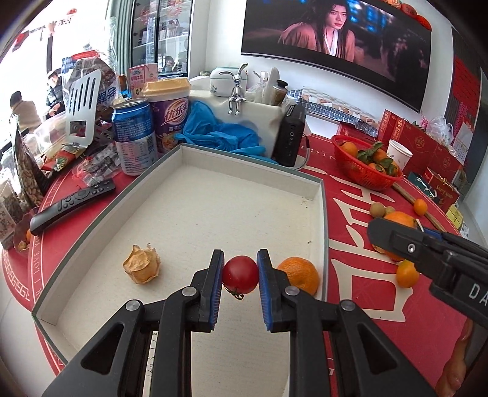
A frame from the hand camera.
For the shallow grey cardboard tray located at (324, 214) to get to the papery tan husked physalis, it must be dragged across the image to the left.
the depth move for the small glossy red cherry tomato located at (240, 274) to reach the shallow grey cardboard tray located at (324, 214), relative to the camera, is farther
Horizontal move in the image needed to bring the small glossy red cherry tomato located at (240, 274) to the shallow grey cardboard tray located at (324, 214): right.
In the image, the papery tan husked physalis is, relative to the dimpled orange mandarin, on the left.
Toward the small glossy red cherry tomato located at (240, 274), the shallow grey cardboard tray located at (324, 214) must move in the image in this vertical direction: down.
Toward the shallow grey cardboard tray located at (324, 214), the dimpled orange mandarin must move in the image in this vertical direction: up.
